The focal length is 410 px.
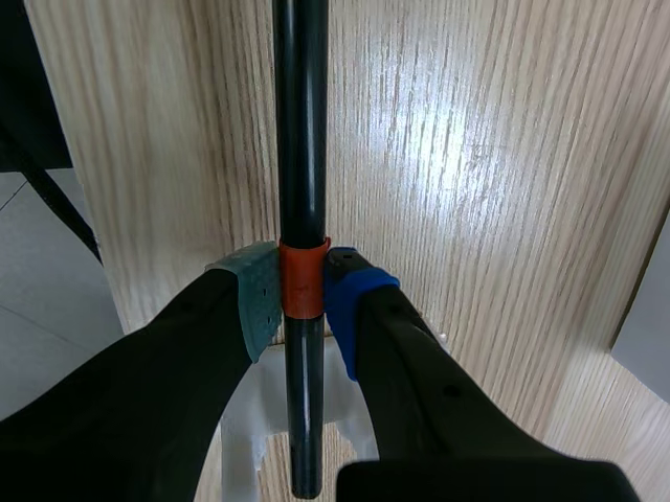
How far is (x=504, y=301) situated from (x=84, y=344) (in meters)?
0.869

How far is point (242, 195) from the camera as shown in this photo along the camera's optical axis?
13.1 cm

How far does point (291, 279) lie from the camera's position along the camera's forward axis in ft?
0.370

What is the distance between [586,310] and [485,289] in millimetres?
65

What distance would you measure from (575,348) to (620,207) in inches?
3.16

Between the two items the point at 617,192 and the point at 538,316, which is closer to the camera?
the point at 617,192

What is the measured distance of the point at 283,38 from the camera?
3.45 inches

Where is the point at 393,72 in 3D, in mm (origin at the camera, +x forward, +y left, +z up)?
(125, -16, 54)

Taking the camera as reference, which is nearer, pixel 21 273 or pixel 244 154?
pixel 244 154

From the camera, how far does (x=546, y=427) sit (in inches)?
9.54

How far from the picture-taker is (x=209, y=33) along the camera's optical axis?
108mm

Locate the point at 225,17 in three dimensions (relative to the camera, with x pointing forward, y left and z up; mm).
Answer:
(107, 31, 61)

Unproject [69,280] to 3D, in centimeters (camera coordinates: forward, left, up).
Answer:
(73.7, 49.6, -5.9)

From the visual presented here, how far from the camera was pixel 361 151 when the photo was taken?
0.134m

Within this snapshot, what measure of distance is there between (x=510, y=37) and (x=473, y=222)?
0.064 m

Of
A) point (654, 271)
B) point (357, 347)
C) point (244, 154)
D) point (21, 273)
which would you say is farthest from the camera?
point (21, 273)

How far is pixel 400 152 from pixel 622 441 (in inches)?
10.79

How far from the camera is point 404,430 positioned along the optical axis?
0.070m

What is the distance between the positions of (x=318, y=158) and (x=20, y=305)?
0.874m

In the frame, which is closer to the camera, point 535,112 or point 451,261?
point 535,112

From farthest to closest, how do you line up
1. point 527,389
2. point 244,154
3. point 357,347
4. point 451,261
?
point 527,389, point 451,261, point 244,154, point 357,347

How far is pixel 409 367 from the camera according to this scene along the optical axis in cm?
7.1

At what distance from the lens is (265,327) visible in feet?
0.365
